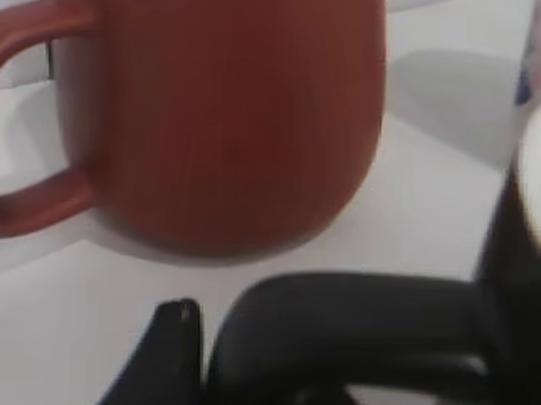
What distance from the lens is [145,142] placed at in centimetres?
19.3

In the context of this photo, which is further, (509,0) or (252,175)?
(509,0)

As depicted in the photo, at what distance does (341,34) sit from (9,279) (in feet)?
0.34

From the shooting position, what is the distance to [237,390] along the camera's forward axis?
0.09m

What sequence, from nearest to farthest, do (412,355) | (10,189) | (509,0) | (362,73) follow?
(412,355) < (362,73) < (10,189) < (509,0)

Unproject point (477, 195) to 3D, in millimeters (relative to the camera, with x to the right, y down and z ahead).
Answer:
(59, -2, 243)

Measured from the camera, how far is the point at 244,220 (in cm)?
20.4

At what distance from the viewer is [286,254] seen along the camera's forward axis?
0.715 ft

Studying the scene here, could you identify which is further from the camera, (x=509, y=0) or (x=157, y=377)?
(x=509, y=0)

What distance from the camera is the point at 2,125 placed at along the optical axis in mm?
265

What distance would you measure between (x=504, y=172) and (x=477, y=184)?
0.01 m

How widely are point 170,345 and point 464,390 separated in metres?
0.03

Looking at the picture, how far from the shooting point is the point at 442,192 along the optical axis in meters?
0.24

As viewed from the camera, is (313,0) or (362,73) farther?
(362,73)

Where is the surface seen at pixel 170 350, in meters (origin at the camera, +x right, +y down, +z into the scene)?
(-0.012, 0.018, 0.099)

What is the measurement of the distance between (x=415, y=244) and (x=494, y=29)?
147mm

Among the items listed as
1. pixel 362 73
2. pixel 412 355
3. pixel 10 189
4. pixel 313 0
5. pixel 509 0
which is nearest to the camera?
pixel 412 355

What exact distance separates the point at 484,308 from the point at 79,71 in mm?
131

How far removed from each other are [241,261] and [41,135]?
0.09 metres

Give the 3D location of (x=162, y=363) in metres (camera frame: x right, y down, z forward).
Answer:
(-0.012, 0.018, 0.096)

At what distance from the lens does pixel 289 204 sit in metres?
0.21

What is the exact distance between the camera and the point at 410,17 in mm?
343

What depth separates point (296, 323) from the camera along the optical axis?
0.294ft
